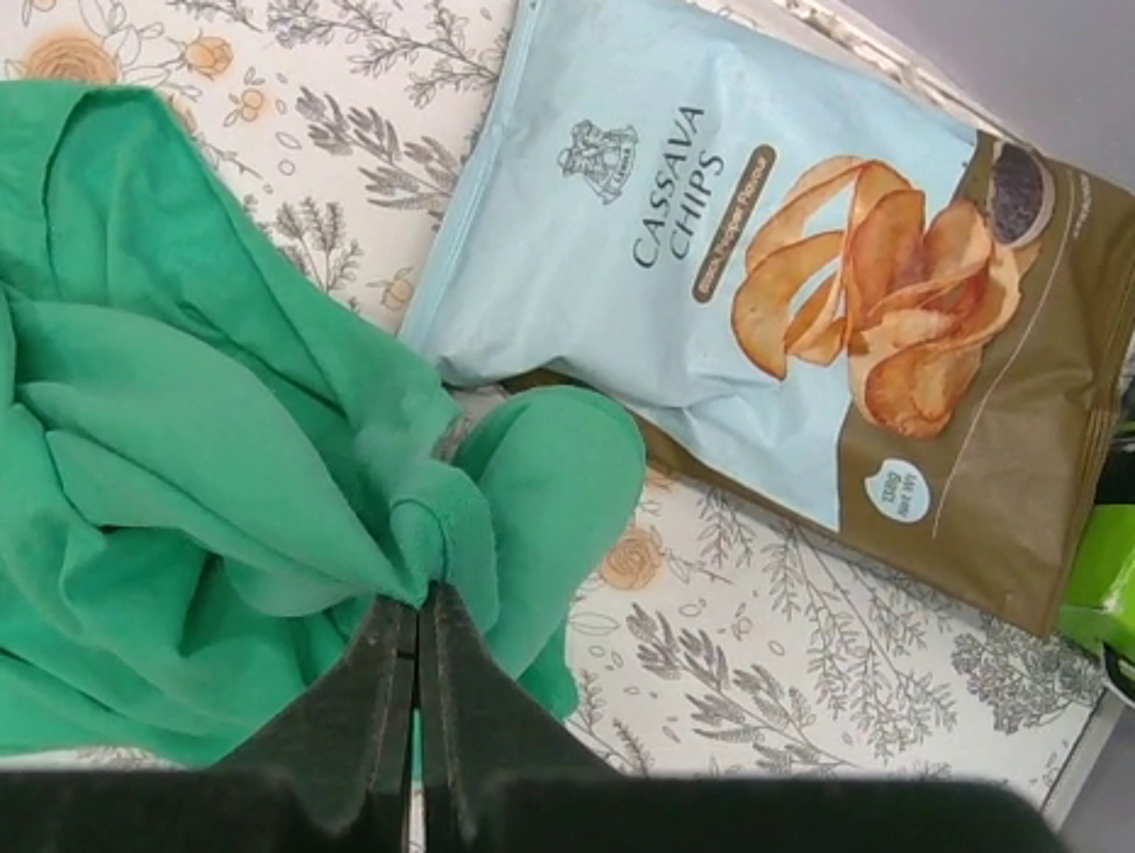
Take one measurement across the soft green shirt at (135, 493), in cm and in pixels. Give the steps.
Physical span ≈ 25.2 cm
Edges: (105, 91), (155, 749)
Apparent span = √((155 − 105)² + (749 − 91)²) = 660 px
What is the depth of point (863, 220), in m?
0.359
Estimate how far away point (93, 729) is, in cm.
32.4
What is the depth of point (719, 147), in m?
0.358
